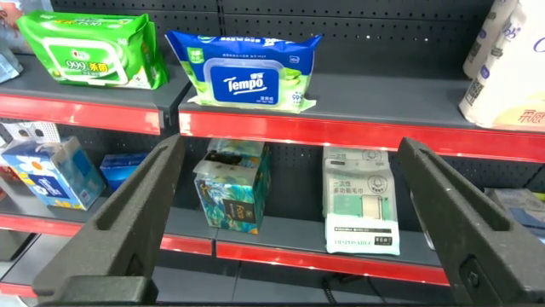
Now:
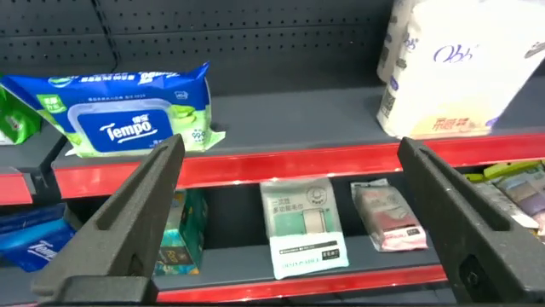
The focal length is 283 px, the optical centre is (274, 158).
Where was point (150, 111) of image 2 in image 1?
[266, 70]
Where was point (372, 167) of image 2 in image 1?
[448, 149]
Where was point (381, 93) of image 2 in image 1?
[465, 85]
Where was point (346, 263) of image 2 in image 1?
[397, 252]
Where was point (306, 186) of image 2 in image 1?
[367, 174]
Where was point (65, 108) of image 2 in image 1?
[203, 60]
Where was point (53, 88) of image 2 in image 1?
[200, 43]
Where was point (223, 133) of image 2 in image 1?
[314, 101]
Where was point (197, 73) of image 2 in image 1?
[310, 43]
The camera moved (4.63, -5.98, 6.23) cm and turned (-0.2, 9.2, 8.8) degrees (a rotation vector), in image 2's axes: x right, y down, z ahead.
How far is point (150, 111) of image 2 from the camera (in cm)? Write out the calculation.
Same point in image 1: (266, 70)
Lens distortion: small
Without the rotation = (266, 70) rotated by (0.2, -9.2, -8.8) degrees = (206, 73)
Shift in x = 206 − 150 = 56 px
Pixels from centre = 206 − 274 = -68 px
Depth = (focal length × move right − pixels from centre × move ahead) ÷ shift = (283 × 4.63 − (-68) × 6.23) ÷ 56 = (1310.29 − (-423.64)) ÷ 56 = 1733.93 ÷ 56 = 31.0 cm
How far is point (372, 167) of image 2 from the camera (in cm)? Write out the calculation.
Same point in image 1: (448, 149)
Lens distortion: small
Without the rotation = (448, 149) rotated by (0.2, -9.2, -8.8) degrees = (388, 128)
Shift in y = 128 − 167 = -39 px
Pixels from centre = 128 − 158 = -30 px
Depth = (focal length × move down − pixels from centre × move ahead) ÷ shift = (283 × (-5.98) − (-30) × 6.23) ÷ (-39) = (-1692.34 − (-186.9)) ÷ (-39) = -1505.44 ÷ (-39) = 38.6 cm
